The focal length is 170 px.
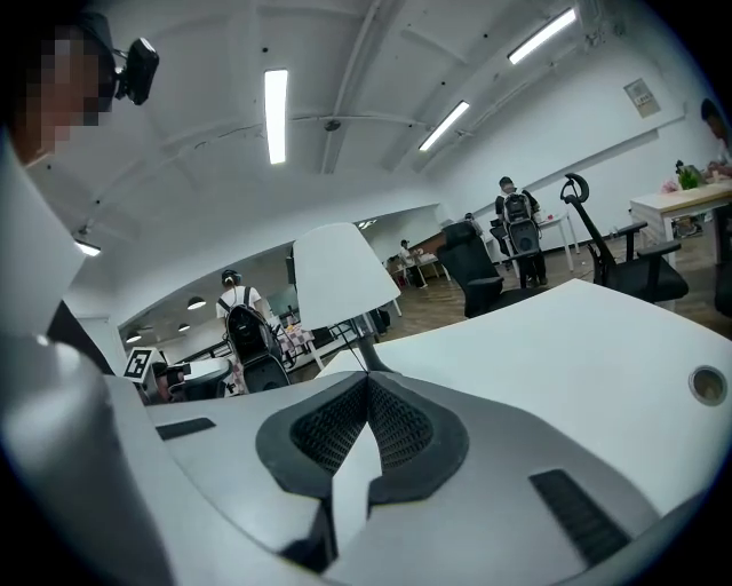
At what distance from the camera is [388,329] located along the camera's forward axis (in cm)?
313.2

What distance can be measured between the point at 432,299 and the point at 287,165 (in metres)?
4.122

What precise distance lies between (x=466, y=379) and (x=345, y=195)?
393.6 cm

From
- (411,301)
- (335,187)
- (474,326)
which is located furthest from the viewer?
(411,301)

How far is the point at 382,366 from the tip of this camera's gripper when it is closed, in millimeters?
308

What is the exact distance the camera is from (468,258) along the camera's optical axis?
125.9cm

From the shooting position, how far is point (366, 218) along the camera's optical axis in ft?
11.928

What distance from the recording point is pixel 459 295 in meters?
3.156

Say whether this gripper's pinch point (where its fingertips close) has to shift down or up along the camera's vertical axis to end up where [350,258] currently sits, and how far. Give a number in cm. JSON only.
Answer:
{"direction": "up", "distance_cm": 10.9}

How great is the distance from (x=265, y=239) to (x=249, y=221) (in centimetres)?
49.5

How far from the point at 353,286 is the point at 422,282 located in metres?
5.645

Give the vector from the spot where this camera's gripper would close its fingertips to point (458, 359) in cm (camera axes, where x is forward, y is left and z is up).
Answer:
(25.9, -22.3, -11.5)

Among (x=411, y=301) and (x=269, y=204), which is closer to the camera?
(x=269, y=204)

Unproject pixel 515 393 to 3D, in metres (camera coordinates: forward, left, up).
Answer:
(0.203, -0.239, -0.168)

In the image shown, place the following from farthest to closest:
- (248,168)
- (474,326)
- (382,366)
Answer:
(248,168), (474,326), (382,366)

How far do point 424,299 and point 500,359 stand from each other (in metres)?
3.936

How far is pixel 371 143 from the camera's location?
115.65 inches

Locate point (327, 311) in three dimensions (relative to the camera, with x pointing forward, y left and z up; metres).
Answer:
(0.288, 0.066, -0.039)

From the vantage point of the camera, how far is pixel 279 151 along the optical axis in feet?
5.527

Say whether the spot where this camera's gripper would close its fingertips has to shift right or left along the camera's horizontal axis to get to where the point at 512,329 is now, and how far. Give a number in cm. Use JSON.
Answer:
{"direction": "right", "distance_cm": 37.8}

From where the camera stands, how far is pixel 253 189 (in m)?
2.758

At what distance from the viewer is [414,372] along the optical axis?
0.396 m

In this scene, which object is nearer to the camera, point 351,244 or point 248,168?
point 351,244

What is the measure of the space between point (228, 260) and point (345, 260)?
3425 mm

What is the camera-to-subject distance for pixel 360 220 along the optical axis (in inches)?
140.98

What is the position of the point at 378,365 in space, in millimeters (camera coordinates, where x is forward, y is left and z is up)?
(381, -26, -178)
